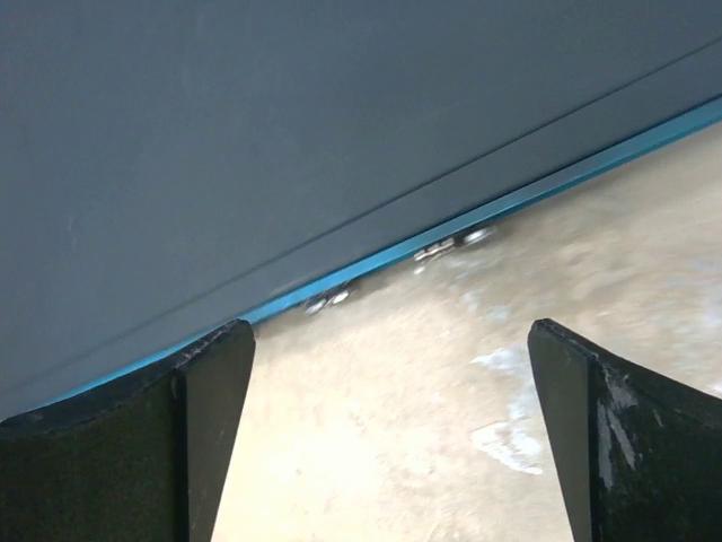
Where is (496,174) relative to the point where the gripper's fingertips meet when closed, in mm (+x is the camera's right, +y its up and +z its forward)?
(39, 62, 23)

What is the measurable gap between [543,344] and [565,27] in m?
0.11

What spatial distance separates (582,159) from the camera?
159 mm

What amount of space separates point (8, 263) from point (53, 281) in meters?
0.04

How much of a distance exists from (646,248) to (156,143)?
0.733ft

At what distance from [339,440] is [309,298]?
8.8 centimetres

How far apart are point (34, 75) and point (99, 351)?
0.493ft

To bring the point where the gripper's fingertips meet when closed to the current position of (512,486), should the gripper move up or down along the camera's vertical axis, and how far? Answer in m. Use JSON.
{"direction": "down", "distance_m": 0.071}

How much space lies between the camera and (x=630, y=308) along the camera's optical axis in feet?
0.63

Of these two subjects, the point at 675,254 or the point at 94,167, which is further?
the point at 94,167

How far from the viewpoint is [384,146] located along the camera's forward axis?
0.620ft

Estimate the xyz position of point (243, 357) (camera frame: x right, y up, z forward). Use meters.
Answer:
(-0.034, -0.025, 0.143)

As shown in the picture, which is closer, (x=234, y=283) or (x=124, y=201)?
(x=234, y=283)

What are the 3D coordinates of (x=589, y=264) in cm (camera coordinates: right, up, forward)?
(9.6, 0.3, 19.9)

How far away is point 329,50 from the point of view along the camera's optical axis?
0.20 meters

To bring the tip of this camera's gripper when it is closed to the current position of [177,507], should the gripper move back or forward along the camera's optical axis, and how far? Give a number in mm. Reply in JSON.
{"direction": "back", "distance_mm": 46}

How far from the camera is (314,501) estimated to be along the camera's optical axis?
266 millimetres

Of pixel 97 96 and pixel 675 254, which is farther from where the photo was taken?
pixel 97 96

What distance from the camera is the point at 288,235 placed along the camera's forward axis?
0.692 feet

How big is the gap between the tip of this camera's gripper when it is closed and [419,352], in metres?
0.09

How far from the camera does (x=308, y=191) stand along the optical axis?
0.672 feet

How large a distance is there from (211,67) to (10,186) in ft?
0.50

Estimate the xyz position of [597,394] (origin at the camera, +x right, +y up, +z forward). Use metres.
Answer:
(0.049, -0.026, 0.098)

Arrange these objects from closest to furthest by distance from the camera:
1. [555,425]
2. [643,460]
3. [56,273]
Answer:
[643,460], [555,425], [56,273]

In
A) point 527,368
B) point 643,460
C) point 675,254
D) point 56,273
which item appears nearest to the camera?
point 643,460

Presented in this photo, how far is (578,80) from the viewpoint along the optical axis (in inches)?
6.20

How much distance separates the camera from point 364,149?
0.19 meters
